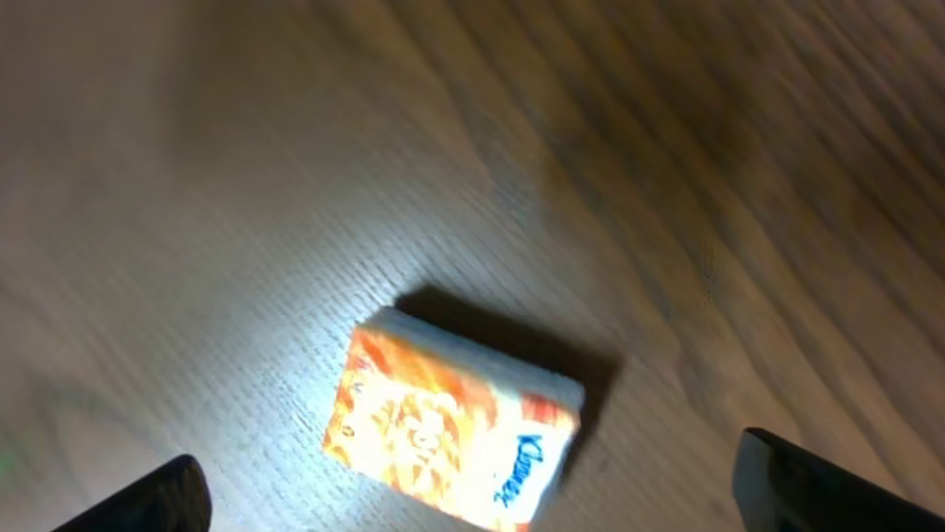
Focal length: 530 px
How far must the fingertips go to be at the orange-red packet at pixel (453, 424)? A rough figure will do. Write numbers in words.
Sixty-nine millimetres.
